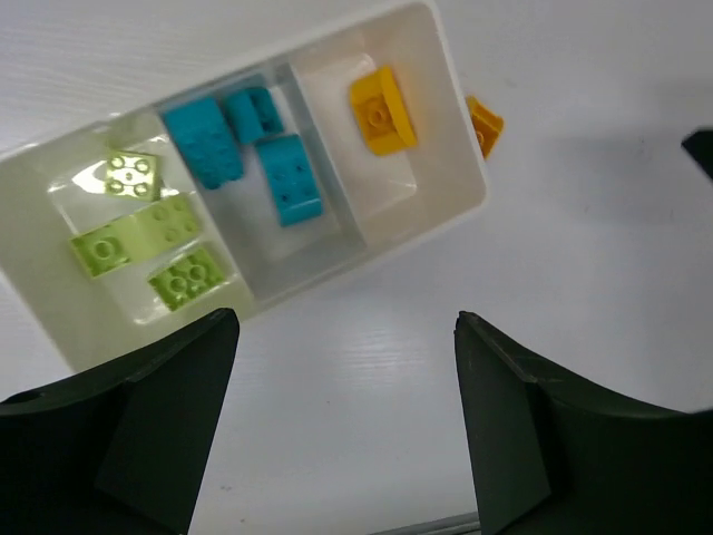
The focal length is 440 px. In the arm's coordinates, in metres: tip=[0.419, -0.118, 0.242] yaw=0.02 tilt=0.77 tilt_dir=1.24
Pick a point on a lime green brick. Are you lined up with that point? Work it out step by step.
Lime green brick: at (192, 275)
Where the gripper would land if lowered vertically: (265, 248)
Gap right in the image ≈ -0.056 m
Gap up in the image ≈ -0.017 m
Image right, in the arm's axes = (cos(yaw), sin(yaw)) = (cos(0.02), sin(0.02)) = (1.000, 0.020)
Image up, in the arm's axes = (-sin(yaw), cos(yaw)) = (-0.020, 1.000)
Move = gap right × image right + gap up × image up = -0.056 × (1.000, 0.020) + (-0.017) × (-0.020, 1.000) = (-0.056, -0.018) m
Goal = tip + move = (0.419, -0.118) + (-0.056, -0.018) = (0.363, -0.136) m
Distance to move = √((-0.056)² + (-0.018)²) = 0.059 m
Lined up (within 0.02 m)? 0.059 ≥ 0.02, so no
